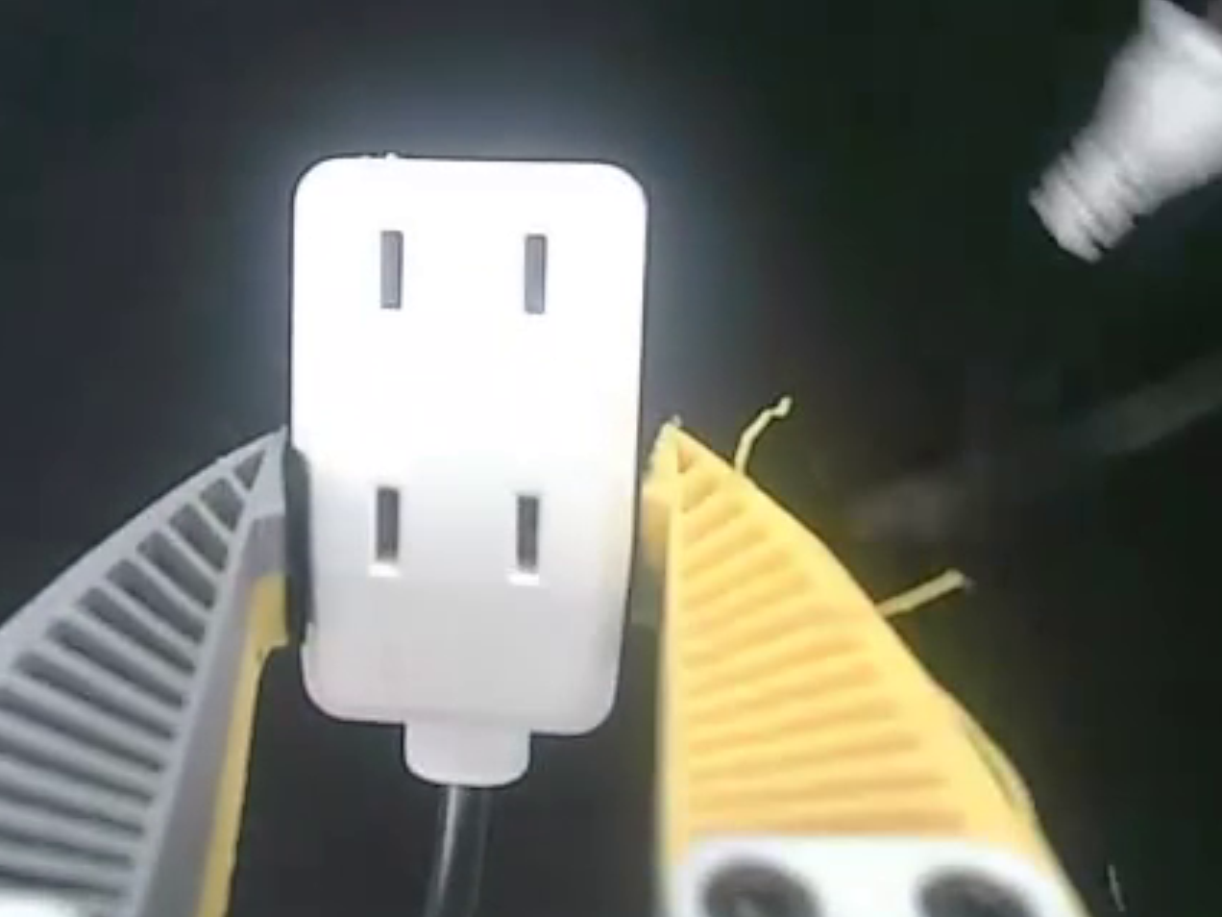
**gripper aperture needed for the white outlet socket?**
Around 3.3cm across.

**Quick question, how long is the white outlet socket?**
Around 6.2cm, longest side.

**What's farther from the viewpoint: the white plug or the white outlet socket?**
The white plug is the more distant one.

